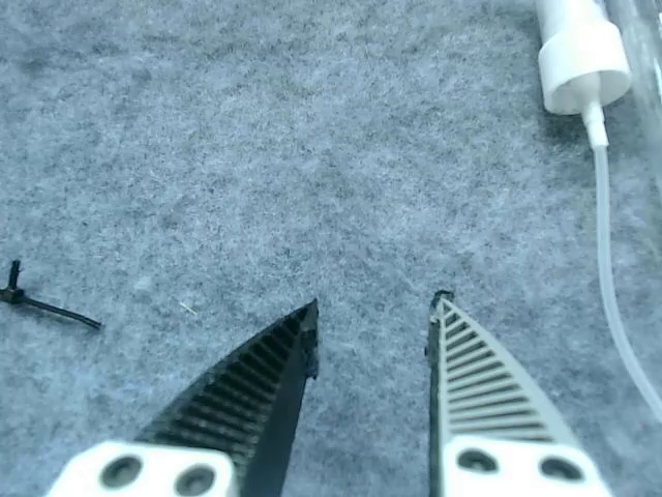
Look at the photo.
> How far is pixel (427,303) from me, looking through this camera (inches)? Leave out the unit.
5.2
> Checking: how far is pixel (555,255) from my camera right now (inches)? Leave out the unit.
5.2
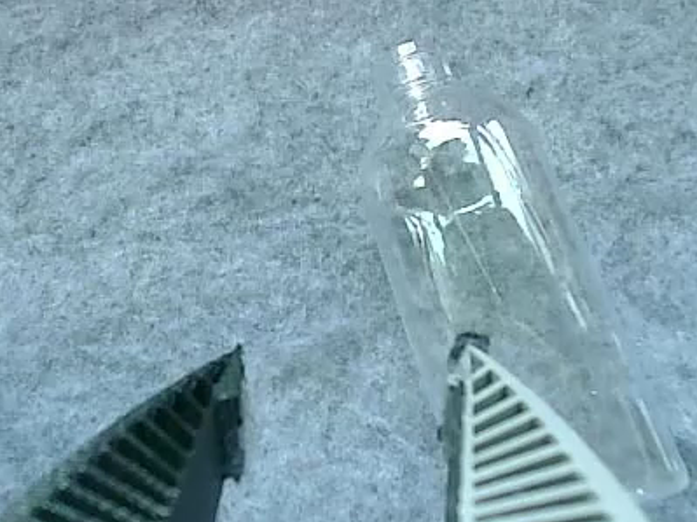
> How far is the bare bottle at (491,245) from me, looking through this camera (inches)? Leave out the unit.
7.8
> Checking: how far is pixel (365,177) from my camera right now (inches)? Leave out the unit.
8.0
